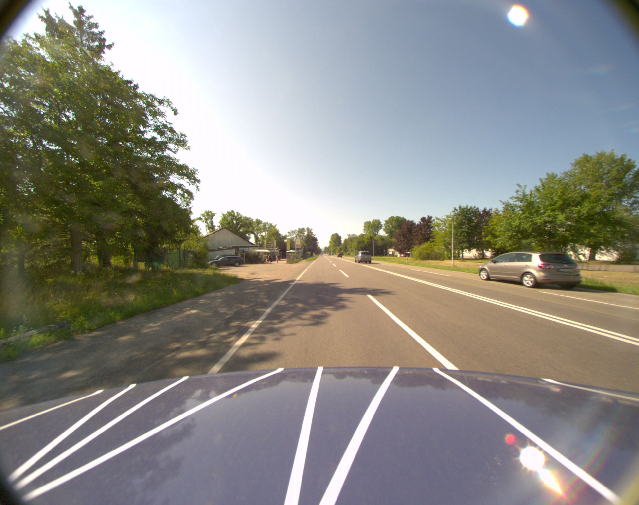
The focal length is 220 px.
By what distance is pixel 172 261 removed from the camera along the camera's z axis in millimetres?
20331

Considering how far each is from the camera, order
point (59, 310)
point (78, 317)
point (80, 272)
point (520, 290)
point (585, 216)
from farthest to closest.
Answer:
point (585, 216) → point (80, 272) → point (520, 290) → point (59, 310) → point (78, 317)

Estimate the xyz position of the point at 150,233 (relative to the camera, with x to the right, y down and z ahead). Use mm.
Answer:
(-12049, -1527, 15869)

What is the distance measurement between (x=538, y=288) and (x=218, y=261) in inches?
1220

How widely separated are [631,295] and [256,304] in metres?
12.2

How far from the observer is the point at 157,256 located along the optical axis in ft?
59.7

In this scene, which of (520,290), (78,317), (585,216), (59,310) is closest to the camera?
(78,317)

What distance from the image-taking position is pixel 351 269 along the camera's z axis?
21.0 meters

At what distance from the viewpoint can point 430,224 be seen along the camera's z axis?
5173cm

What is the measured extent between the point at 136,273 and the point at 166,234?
2.97 meters

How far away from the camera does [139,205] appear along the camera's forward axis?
12.9 meters

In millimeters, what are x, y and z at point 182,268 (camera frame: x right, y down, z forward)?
(-12729, 1246, 20655)

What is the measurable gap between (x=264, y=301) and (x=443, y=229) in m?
46.5

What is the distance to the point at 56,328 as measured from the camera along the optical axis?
4.99 m

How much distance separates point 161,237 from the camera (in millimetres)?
14235

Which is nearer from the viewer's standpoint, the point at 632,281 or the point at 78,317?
the point at 78,317

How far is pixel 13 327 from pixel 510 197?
96.2 feet

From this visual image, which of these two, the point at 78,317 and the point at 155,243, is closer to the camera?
the point at 78,317

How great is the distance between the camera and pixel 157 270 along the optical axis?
59.0 feet

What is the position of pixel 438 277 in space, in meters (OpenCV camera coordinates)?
(7.36, 1.41, 13.98)

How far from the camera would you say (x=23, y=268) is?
10.2 m

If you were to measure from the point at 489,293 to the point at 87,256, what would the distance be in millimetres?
20287

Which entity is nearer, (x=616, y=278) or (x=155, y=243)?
(x=616, y=278)
